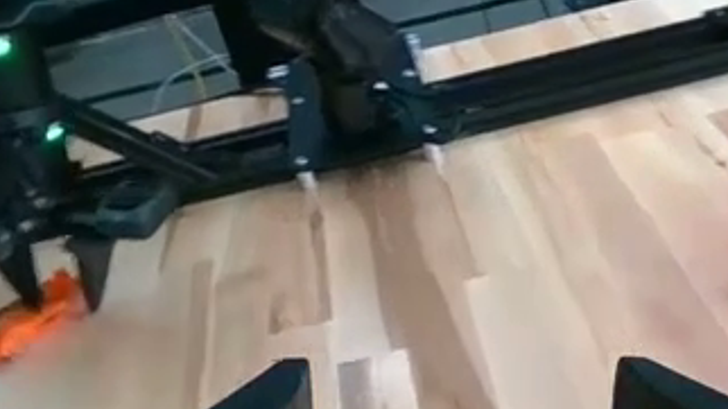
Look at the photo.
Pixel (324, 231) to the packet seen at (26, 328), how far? 0.223m.
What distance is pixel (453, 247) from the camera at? 0.511m.
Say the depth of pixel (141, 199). 0.484m.
